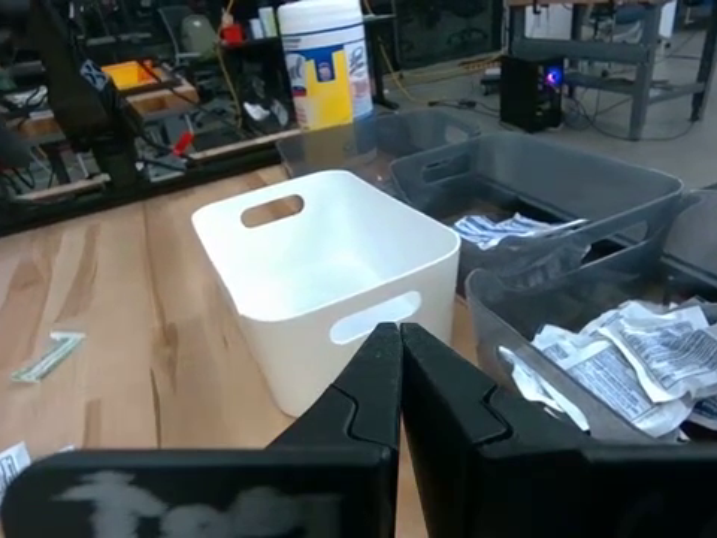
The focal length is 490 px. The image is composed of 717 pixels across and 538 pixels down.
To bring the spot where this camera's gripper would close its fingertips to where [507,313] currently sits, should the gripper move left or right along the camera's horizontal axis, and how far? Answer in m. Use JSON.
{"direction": "right", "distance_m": 0.074}

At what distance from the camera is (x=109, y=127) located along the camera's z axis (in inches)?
24.74

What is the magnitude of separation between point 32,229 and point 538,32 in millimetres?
4114

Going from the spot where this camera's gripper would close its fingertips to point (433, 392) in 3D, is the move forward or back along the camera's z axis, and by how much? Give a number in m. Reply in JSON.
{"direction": "back", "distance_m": 0.035}

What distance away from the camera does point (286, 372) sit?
266 millimetres

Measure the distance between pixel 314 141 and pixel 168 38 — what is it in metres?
4.22

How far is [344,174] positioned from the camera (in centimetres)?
41.3

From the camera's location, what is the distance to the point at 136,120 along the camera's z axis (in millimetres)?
656

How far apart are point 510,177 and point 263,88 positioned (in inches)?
149.83

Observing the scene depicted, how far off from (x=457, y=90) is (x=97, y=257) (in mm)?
4962

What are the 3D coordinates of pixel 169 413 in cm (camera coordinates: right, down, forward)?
(-12.0, 9.1, 30.8)

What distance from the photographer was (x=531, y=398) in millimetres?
211

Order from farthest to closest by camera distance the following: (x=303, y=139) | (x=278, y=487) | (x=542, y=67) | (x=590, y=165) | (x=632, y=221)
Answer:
(x=542, y=67)
(x=303, y=139)
(x=590, y=165)
(x=632, y=221)
(x=278, y=487)

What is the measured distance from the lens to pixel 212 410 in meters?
0.30

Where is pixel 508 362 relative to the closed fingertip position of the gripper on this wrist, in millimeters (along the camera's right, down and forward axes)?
(59, 26, 118)

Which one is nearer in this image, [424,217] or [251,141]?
[424,217]

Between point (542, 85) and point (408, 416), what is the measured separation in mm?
3831

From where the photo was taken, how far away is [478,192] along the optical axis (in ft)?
1.60

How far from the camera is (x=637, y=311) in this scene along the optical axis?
9.57 inches

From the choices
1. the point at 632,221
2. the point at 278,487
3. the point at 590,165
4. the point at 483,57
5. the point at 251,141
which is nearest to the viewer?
the point at 278,487

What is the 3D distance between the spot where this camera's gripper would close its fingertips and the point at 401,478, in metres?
0.16

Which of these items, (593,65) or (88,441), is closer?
(88,441)

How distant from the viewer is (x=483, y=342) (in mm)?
244

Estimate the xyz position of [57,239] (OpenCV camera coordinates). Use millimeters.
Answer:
(-365, -35, 587)

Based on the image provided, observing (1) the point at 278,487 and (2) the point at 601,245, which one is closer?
(1) the point at 278,487

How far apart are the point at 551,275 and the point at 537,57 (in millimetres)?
3697

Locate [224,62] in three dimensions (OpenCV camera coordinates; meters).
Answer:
(-1.090, -1.689, 3.941)
